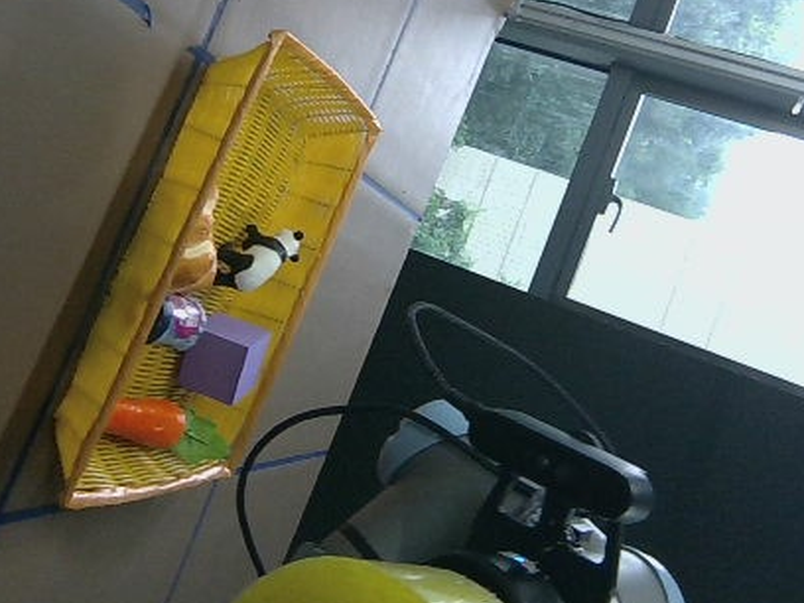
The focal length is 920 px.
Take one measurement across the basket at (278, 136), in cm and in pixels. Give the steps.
True span ≈ 40.5 cm
Edges: (121, 501), (311, 51)
Span in the image = √((311 − 121)² + (501 − 51)²) = 488 px
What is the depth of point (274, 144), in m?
0.915
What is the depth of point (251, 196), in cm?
90.3
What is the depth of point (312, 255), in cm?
96.1
